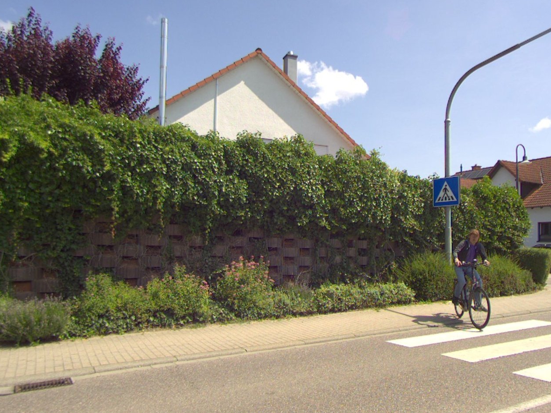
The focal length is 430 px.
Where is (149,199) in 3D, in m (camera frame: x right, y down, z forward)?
(-2.32, -0.12, 7.98)

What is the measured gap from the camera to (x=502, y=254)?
14.1 m

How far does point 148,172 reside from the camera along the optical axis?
7.73 metres

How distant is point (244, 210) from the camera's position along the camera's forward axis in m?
8.96

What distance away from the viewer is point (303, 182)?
9408mm

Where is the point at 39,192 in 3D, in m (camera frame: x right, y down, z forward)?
(-3.86, -0.22, 7.07)

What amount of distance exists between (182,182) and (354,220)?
443 cm

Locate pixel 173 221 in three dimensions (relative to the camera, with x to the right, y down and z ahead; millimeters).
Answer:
(-2034, 293, 8593)

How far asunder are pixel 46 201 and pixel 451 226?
10.1m

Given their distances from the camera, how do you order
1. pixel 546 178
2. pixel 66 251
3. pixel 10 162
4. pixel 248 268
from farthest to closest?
pixel 546 178 > pixel 248 268 > pixel 66 251 > pixel 10 162

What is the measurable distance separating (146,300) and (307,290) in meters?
3.36

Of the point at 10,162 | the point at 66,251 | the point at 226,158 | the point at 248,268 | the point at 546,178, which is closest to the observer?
the point at 10,162

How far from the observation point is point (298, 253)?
10132 mm

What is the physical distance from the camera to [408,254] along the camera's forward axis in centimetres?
1152

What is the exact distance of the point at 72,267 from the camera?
7592mm

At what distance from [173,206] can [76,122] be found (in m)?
2.27

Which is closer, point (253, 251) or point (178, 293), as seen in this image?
point (178, 293)

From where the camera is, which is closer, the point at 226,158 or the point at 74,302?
the point at 74,302

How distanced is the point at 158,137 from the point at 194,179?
1012mm

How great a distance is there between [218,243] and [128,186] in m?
2.29

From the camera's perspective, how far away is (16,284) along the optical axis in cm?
726

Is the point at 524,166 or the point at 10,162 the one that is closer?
the point at 10,162

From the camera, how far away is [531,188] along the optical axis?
31780 millimetres
